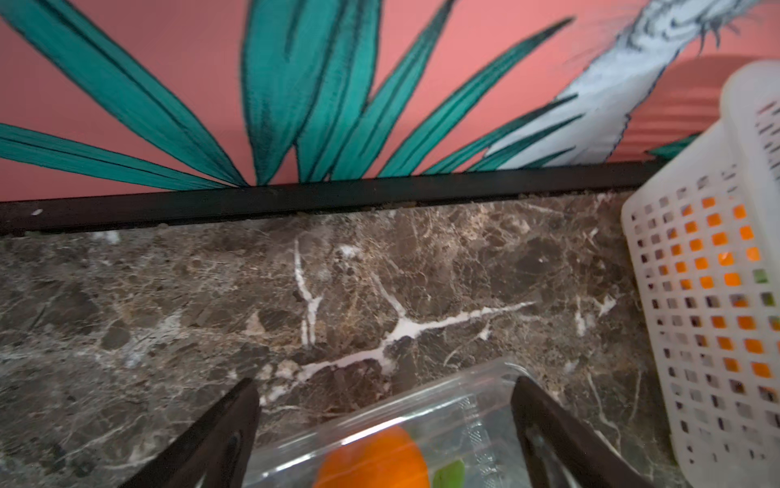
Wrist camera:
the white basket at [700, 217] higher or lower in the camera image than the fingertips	higher
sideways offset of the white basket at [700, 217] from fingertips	right by 18.6 cm
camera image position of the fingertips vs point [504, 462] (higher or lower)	higher
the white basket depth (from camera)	16.0 cm
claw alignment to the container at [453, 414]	right by 4.8 cm; down by 9.6 cm
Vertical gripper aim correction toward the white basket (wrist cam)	up
